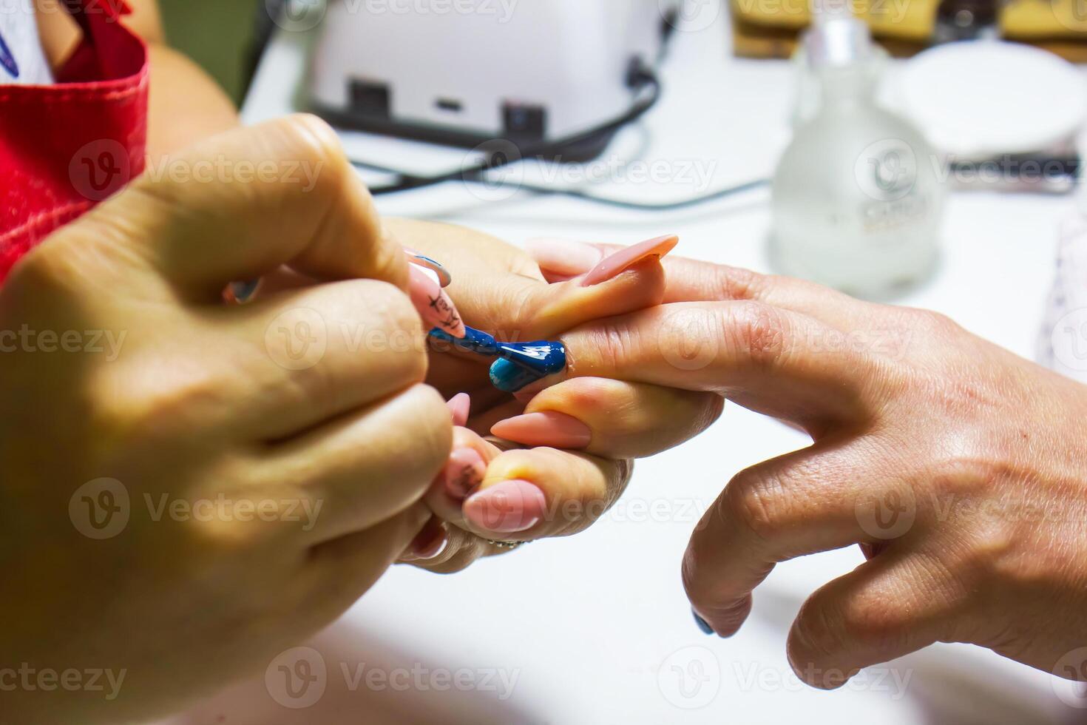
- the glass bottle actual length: 4.1 inches
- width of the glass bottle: 2.4 inches
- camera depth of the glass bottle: 19.6 inches
